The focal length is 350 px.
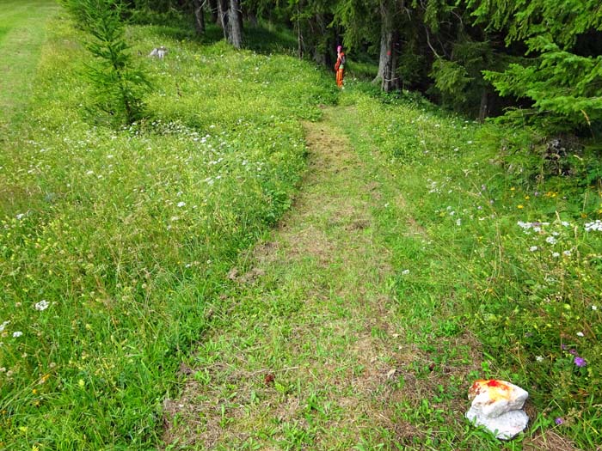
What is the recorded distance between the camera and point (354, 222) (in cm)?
560

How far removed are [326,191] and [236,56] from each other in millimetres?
13417

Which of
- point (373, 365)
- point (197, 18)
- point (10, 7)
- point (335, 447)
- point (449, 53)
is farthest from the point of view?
point (10, 7)

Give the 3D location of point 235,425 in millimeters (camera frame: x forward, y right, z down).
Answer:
(2877, -539, 1643)

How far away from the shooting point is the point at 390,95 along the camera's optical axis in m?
13.1

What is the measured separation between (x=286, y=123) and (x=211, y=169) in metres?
3.76

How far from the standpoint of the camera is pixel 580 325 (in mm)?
2688

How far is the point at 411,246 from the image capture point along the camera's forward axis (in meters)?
4.83

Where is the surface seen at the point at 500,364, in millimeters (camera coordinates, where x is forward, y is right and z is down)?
(3057, 1742, 1214)

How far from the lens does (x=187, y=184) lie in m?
6.00

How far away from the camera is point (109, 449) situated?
2615mm

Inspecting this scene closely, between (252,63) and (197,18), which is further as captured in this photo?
(197,18)

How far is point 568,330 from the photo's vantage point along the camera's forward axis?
2777 mm

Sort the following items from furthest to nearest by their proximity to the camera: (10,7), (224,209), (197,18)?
(10,7), (197,18), (224,209)

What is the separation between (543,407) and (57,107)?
13.1 m

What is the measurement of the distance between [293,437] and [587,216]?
4221 mm

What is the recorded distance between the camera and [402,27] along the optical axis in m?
12.6

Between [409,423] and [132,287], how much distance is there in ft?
10.4

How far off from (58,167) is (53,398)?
5.01 m

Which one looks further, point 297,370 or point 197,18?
point 197,18

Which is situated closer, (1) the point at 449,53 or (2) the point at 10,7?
(1) the point at 449,53

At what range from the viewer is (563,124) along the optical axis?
16.1 ft

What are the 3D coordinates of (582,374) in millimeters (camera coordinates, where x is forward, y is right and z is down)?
(2602, 2088, 1103)
